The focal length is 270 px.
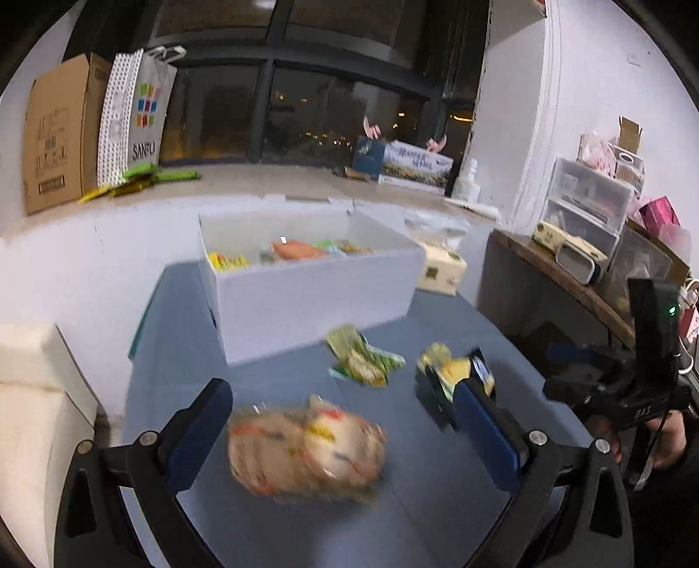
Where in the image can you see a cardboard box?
(57,135)

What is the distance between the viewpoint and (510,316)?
1070mm

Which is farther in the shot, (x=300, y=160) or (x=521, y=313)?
(x=521, y=313)

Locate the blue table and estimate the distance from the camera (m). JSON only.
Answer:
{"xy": [271, 393], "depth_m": 0.268}

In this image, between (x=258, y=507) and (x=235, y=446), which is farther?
(x=235, y=446)

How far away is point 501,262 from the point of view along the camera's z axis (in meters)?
0.82

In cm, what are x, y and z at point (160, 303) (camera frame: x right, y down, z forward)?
(-28.7, 0.2, 34.8)

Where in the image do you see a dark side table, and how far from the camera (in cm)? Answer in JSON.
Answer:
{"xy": [568, 279], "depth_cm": 49.1}

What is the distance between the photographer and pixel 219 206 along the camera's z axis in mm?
432

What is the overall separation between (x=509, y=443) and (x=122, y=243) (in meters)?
0.60

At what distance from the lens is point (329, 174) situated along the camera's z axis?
0.82 meters

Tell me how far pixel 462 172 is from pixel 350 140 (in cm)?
46.0

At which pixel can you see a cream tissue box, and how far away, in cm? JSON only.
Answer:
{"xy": [441, 271], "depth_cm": 49.1}

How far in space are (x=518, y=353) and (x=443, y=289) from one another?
198 millimetres

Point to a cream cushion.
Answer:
(31, 393)

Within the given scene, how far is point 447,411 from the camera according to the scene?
254 mm

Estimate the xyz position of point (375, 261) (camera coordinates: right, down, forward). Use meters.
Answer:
(0.037, -0.049, 0.319)

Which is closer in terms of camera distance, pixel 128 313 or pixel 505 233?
pixel 128 313

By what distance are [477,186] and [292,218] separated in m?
0.72

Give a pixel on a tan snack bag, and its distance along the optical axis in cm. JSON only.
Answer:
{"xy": [305, 450], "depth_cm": 20.1}

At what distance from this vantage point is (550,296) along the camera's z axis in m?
1.04

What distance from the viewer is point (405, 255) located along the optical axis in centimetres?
34.4

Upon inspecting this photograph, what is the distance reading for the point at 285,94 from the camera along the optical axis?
0.76 m
